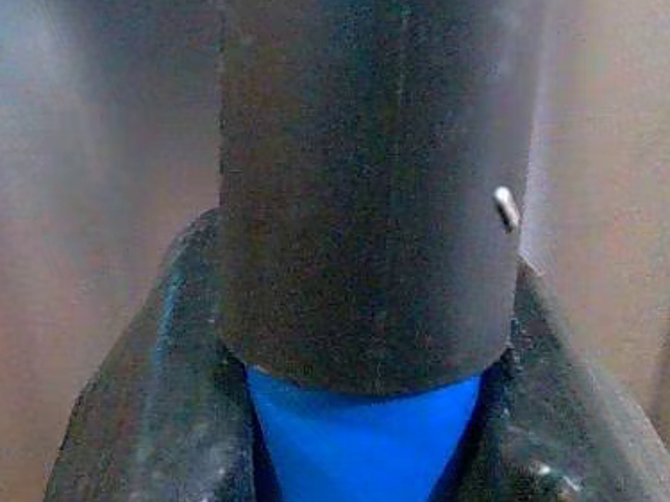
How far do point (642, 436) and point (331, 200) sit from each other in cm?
3.3

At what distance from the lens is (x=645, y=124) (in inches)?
16.88

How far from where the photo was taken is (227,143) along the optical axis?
0.193 ft

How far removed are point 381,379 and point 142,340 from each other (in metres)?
0.02

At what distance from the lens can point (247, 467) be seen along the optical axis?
6.0 cm

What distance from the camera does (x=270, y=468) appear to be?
64 millimetres

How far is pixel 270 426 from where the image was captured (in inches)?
2.46

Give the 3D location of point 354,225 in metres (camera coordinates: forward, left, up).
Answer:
(0.055, -0.001, 0.002)

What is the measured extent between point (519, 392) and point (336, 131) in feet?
0.09

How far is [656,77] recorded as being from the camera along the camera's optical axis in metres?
0.41

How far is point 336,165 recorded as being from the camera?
2.13 inches

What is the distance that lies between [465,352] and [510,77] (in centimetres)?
2.3

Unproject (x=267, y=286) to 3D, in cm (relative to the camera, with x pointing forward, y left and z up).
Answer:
(5.9, 0.6, -0.3)

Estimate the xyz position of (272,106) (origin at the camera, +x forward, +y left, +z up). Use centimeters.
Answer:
(5.5, 0.5, 1.1)

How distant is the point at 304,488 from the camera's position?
64 millimetres

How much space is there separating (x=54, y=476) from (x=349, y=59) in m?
0.04

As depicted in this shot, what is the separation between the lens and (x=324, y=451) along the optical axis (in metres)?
0.06
